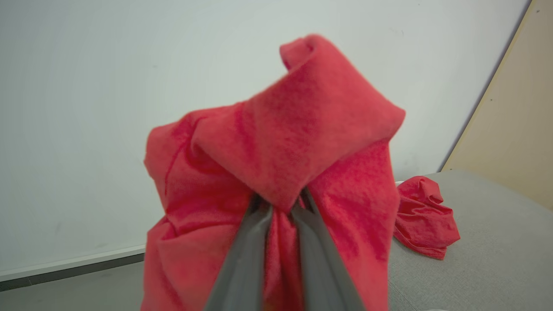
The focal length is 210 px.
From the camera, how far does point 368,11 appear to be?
685 millimetres

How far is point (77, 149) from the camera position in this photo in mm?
480

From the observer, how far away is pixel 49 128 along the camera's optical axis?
43.9 centimetres

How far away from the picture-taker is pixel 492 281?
0.402m

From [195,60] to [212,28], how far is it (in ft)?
0.282

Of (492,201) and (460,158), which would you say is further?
(460,158)

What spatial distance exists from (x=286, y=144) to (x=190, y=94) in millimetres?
543

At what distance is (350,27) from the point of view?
68.2cm

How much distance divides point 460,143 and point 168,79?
1.566 m

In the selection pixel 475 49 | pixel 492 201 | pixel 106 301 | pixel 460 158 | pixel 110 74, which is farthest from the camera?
pixel 460 158

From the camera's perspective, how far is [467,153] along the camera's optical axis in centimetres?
122.3

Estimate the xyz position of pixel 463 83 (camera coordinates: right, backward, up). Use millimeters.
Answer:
(1036, -1148, 401)

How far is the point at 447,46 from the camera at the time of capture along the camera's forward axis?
3.062ft

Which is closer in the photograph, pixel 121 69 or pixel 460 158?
pixel 121 69

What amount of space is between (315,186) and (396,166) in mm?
1236

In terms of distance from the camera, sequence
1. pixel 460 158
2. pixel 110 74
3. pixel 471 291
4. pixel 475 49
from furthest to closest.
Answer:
pixel 460 158
pixel 475 49
pixel 110 74
pixel 471 291

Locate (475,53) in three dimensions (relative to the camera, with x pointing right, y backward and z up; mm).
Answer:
(1033, -1066, 530)

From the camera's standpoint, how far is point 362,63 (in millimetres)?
766

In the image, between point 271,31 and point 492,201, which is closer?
point 271,31

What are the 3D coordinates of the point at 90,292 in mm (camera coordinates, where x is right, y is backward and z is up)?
(-538, -565, -395)

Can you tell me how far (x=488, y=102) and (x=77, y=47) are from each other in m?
1.725

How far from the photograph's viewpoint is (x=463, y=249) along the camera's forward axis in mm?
474

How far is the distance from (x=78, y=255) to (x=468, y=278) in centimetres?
99.4
